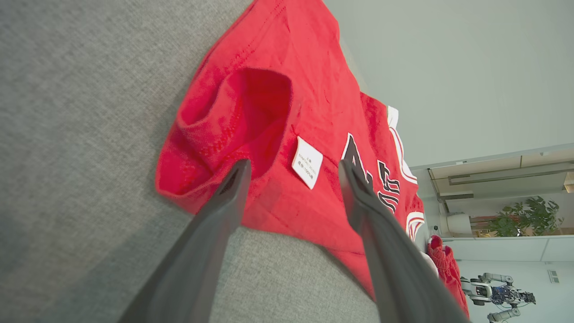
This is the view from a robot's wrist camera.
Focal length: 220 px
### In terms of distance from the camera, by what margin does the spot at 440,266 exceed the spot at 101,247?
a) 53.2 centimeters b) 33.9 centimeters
b

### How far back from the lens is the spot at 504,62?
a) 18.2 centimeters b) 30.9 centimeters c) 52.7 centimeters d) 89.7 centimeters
c

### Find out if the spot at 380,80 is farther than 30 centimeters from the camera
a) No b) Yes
b

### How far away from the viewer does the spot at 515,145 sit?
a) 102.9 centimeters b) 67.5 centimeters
b

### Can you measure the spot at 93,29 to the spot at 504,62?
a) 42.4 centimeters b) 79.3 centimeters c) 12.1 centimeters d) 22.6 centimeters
b

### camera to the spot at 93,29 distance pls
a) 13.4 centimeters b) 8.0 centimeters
b

